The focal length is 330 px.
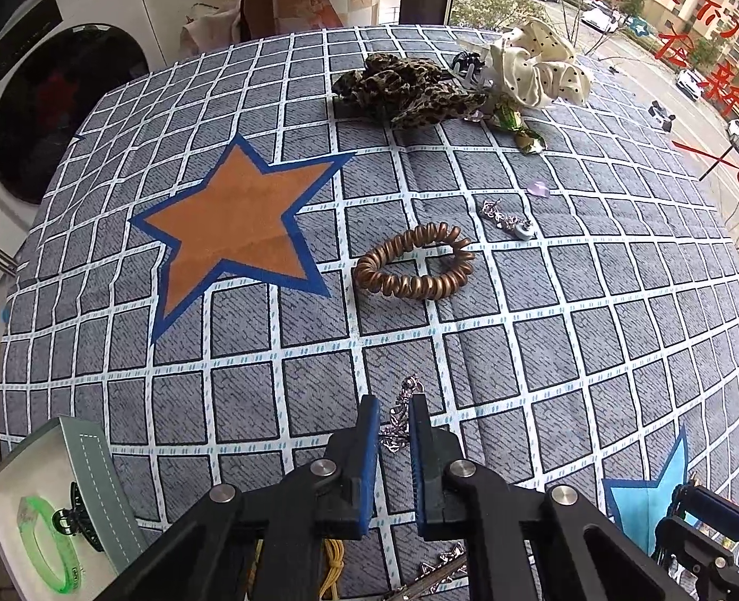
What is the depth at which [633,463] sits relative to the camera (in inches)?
4.98

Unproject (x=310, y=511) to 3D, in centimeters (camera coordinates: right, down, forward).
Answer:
(-1.4, 4.6, 6.0)

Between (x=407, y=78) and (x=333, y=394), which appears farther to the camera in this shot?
(x=407, y=78)

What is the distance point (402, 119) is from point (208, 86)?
23.2 centimetres

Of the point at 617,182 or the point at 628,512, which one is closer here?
the point at 628,512

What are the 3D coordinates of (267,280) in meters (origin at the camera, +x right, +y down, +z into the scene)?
(-0.056, -0.011, 0.172)

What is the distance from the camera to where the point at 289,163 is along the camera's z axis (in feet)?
0.673

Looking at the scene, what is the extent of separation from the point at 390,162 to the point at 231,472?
0.204 meters

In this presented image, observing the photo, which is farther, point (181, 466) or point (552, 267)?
point (552, 267)

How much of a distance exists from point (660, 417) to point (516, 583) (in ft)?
0.610

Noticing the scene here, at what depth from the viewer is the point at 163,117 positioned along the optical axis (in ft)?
0.801

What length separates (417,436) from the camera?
92 mm

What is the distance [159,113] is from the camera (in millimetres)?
248

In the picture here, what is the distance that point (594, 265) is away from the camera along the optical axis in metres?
0.175

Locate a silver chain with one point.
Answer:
(403,414)

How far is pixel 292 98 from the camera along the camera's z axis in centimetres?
23.9

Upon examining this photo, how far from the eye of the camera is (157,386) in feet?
0.486

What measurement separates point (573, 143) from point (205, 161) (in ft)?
0.998
